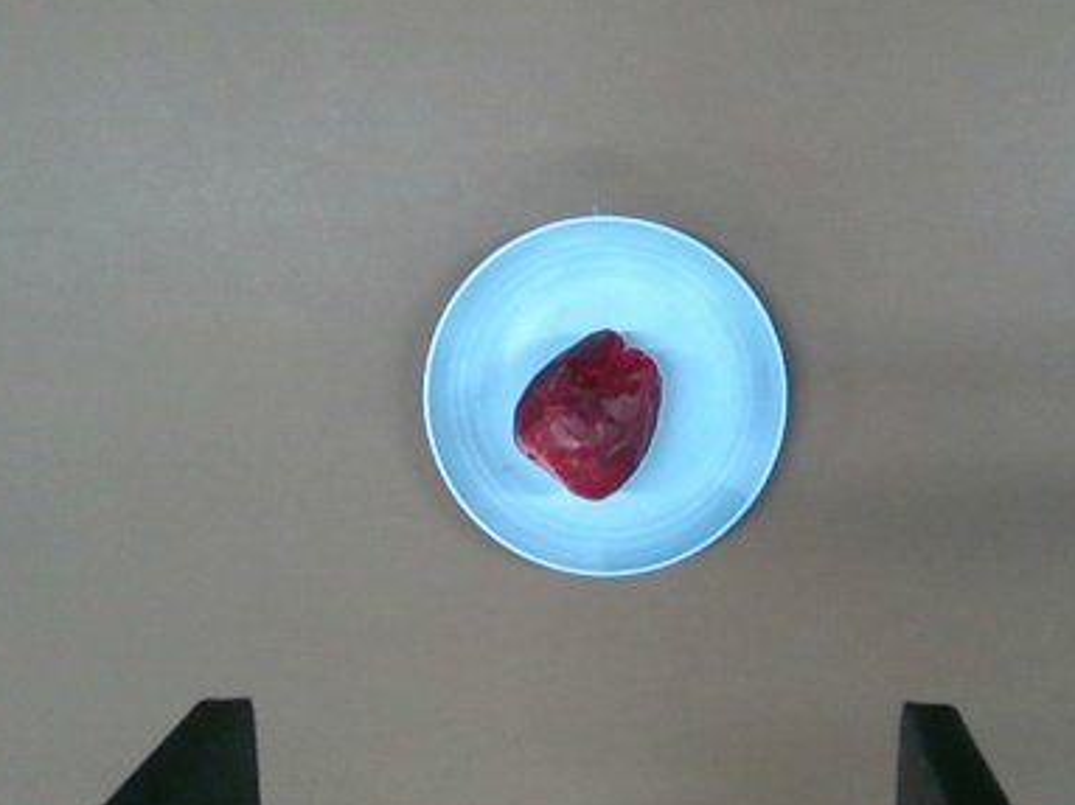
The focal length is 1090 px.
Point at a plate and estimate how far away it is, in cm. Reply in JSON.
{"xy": [590, 273], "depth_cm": 60.5}
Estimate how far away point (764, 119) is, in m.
0.60
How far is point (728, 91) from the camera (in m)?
0.60
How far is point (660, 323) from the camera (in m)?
0.61
